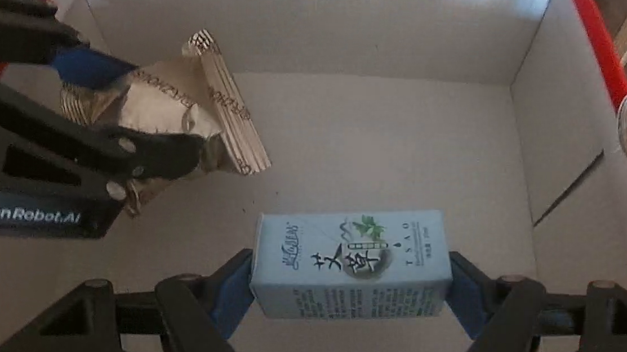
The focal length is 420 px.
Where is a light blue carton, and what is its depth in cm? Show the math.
Location: (332, 264)
Opposite edges: (253, 268), (449, 263)
Apparent size = √((449 − 253)² + (268 − 263)²) = 196 px
True size ≈ 6.1 cm
Depth = focal length × true size ÷ apparent size = 420 × 6.1 ÷ 196 = 13.1 cm
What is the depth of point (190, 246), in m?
0.204
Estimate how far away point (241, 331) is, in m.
0.183
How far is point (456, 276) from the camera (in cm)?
12.1
